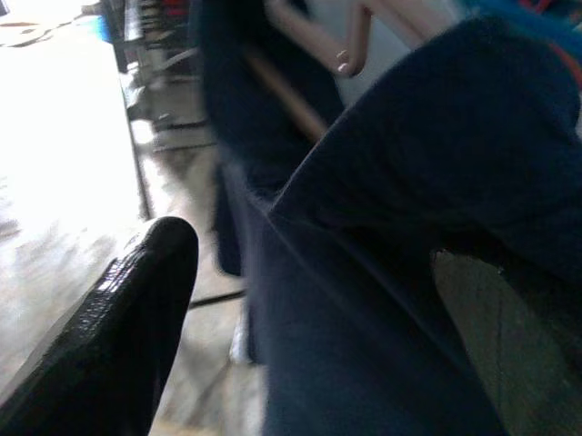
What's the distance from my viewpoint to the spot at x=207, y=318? 82.0 cm
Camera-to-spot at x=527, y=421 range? 6.6 cm
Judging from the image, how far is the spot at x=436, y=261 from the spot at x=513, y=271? 1.9 cm
